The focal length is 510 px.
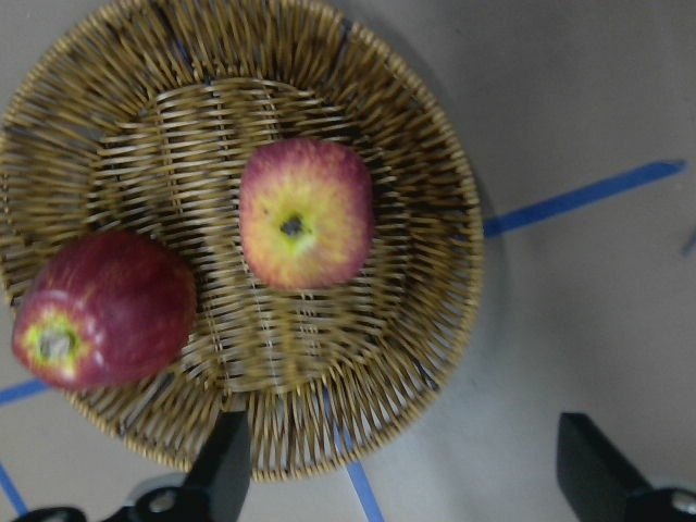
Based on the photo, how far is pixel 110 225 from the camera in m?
0.290

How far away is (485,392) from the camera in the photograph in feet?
1.019

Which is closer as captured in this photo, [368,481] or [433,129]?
[433,129]

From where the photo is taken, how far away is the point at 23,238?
27.4cm

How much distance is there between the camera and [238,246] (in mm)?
293

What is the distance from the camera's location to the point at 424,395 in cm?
27.0

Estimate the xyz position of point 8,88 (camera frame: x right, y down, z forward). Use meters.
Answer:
(-0.196, -0.097, 0.284)

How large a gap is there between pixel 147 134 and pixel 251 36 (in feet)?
0.265

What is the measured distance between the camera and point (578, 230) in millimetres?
281

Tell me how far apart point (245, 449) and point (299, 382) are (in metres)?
0.172

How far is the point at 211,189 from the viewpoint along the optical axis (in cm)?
28.5

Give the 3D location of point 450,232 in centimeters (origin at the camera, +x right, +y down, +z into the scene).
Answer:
(4.7, -1.4, 25.8)

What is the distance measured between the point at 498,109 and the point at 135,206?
0.208 metres

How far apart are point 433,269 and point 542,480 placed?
0.163m

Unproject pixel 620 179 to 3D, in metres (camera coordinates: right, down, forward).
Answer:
(0.142, -0.043, 0.273)

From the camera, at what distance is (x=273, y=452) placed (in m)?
0.295

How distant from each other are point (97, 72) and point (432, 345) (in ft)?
0.734

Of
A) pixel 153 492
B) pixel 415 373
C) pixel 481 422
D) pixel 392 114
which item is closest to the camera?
pixel 153 492

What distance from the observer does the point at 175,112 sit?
273mm

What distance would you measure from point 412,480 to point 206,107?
0.261 metres

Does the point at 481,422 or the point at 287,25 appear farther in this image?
the point at 481,422

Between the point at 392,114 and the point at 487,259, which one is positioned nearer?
the point at 392,114

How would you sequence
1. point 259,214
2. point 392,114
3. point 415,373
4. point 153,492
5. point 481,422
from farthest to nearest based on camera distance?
point 481,422
point 415,373
point 392,114
point 259,214
point 153,492
